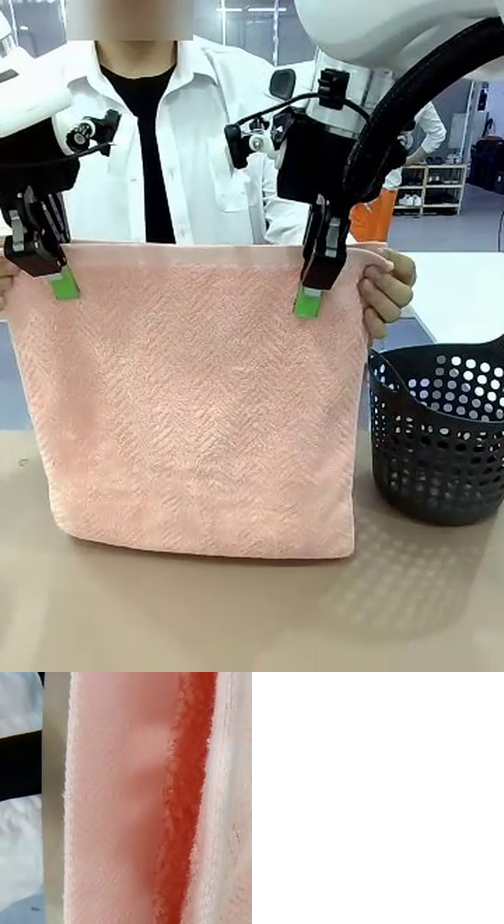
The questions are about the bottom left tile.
I want to know how far the spot at (58, 837) is from the camera. A rough figure will do. Write numbers in words.
Answer:
sixty-two centimetres
Distance between the spot at (4, 825) and the spot at (60, 763) please
A rough figure will do. Write numbers in words.
Answer:
twelve centimetres
How far off is the spot at (45, 774) from whoever took this picture? A rough figure will do. Write numbers in words.
Answer:
sixty-two centimetres
Give the 3D distance separating the spot at (58, 837) and the spot at (1, 705). A rough figure will do. Write numbers in words.
Answer:
twenty-one centimetres
the spot at (60, 763) further than 30 centimetres from cam
Answer:
yes
What's the depth to the spot at (4, 825)? A rough figure will do. Write numbers in words.
Answer:
fifty-seven centimetres
Tell me the distance from the viewpoint to the spot at (1, 705). A rough figure will do. Write numbers in words.
Answer:
fifty-six centimetres
